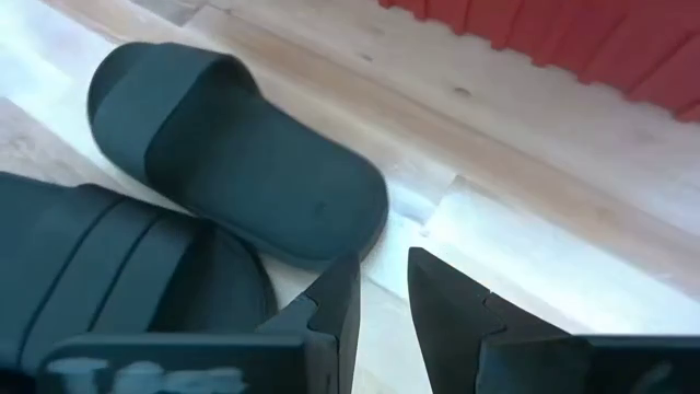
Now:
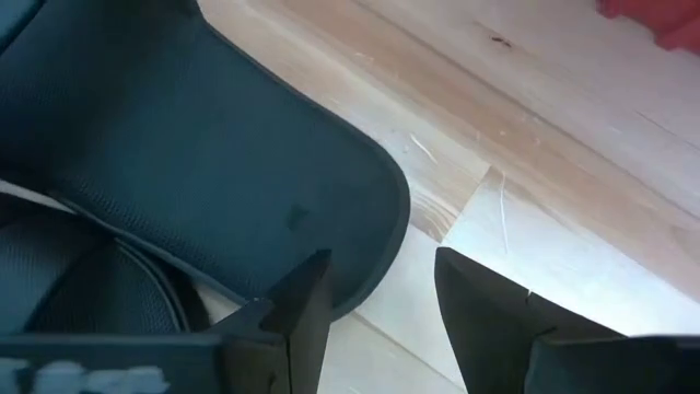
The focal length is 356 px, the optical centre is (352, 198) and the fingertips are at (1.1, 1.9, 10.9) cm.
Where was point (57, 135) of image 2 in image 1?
[179, 165]
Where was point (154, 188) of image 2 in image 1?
[234, 196]
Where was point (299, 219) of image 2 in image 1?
[321, 210]
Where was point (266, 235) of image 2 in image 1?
[303, 223]
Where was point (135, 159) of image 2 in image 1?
[222, 179]
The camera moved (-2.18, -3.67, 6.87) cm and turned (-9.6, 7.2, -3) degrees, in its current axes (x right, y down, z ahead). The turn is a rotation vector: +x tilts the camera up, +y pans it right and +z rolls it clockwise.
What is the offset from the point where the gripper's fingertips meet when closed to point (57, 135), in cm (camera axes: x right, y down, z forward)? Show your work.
Same point in image 1: (179, 165)
Lens distortion: small
Corrected for the turn = (179, 165) rotated by (9.6, -7.2, 3) degrees = (116, 87)
Parallax in x = 116 − 57 = 59 px
Pixels from centre = 116 − 352 = -236 px
Depth = (focal length × move right − pixels from centre × move ahead) / parallax = (356 × (-2.18) − (-236) × 6.87) / 59 = (-776.08 − (-1621.32)) / 59 = 845.24 / 59 = 14.3 cm
Right of the camera ≈ -12.0 cm
Down from the camera ≈ -2.6 cm
From the fingertips = (right, down, depth) − fingertips = (-12.0, -2.6, 14.3) − (1.1, 1.9, 10.9) = (-13.1, -4.5, 3.4) cm
Would closing now pinch that exact spot? no
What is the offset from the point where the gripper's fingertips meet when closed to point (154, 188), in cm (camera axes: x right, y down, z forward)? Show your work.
Same point in image 1: (234, 196)
Lens distortion: small
Corrected for the turn = (234, 196) rotated by (9.6, -7.2, 3) degrees = (181, 126)
Parallax in y = 126 − 188 = -62 px
Pixels from centre = 126 − 198 = -72 px
Depth = (focal length × move down − pixels from centre × move ahead) / parallax = (356 × (-3.67) − (-72) × 6.87) / (-62) = (-1306.52 − (-494.64)) / (-62) = -811.88 / (-62) = 13.1 cm
Right of the camera = (x − centre x) × depth / focal length = (154 − 352) × 13.1 / 356 = -7.3 cm
Down from the camera = (y − centre y) × depth / focal length = (188 − 198) × 13.1 / 356 = -0.4 cm
From the fingertips = (right, down, depth) − fingertips = (-7.3, -0.4, 13.1) − (1.1, 1.9, 10.9) = (-8.4, -2.3, 2.2) cm
Would closing now pinch that exact spot? no
